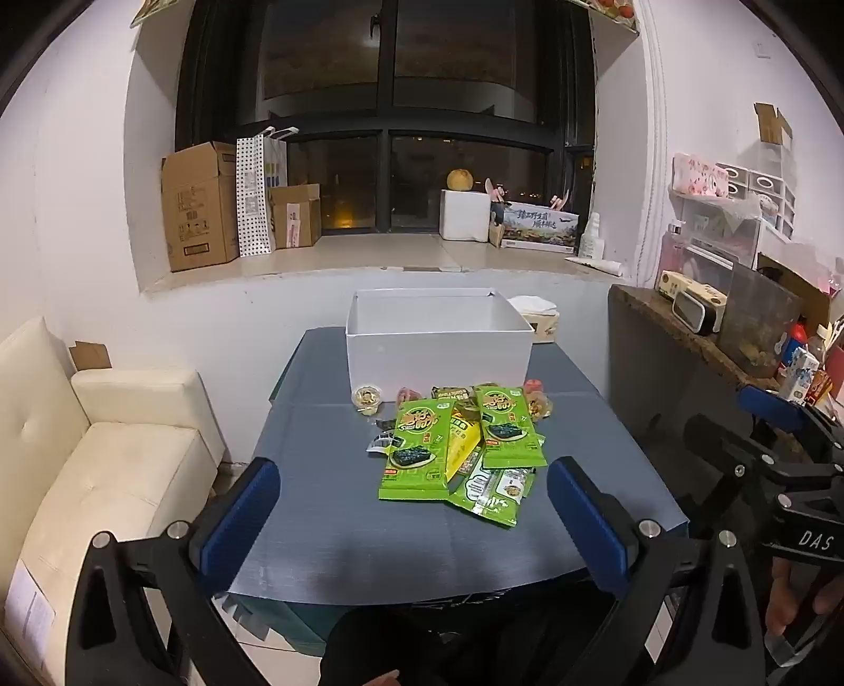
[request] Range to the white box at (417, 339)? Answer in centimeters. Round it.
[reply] 46 cm
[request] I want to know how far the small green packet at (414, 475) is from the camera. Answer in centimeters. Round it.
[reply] 35 cm
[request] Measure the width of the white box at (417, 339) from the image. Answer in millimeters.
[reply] 281 mm
